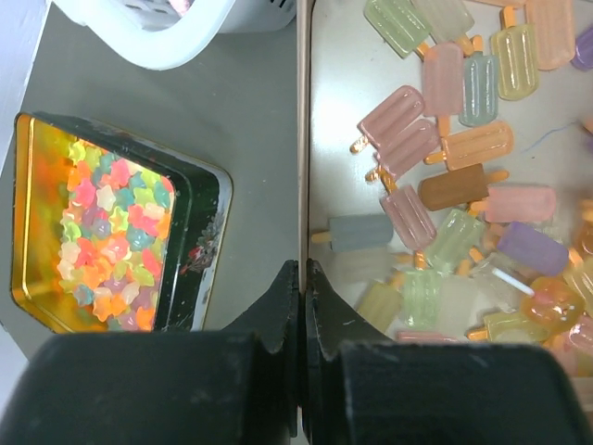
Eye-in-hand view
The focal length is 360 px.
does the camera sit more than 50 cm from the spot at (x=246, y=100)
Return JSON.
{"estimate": false}

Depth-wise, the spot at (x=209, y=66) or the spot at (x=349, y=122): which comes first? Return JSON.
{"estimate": "spot at (x=349, y=122)"}

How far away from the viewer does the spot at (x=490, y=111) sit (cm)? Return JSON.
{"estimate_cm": 14.3}

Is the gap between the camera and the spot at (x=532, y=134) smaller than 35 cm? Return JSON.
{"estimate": true}

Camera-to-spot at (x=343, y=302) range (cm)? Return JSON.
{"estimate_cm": 9.9}

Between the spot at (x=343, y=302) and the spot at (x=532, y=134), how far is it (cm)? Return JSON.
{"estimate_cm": 10.8}

